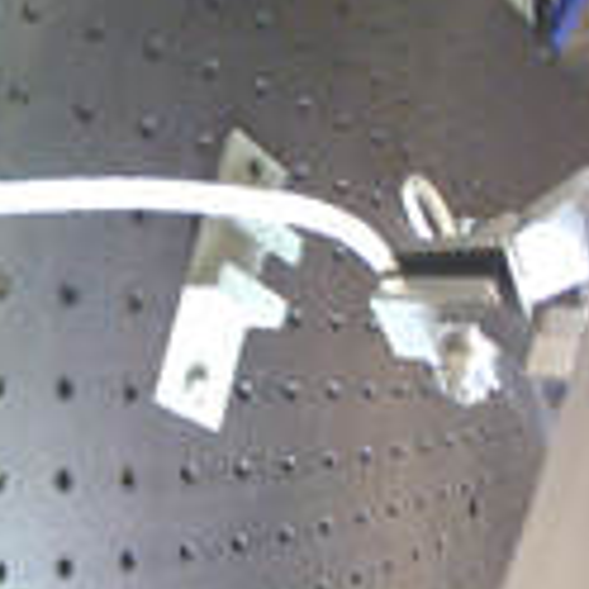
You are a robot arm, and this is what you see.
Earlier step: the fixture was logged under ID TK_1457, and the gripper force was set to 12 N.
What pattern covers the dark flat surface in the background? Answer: Rows of small round holes
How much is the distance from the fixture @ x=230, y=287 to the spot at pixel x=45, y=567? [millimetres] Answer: around 100 mm
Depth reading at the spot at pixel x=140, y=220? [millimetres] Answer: around 181 mm
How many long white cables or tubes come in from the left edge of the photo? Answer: There is one.
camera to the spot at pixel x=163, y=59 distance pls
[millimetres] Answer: around 184 mm
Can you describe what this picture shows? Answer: A white cable or tube runs from the left past a light metal bracket to a shiny metal piece on the right, over a dark surface dotted with holes.
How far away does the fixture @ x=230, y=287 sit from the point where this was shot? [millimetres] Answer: around 170 mm
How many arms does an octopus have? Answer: An octopus has eight arms.
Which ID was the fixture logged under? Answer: The fixture was logged under ID TK_1457.
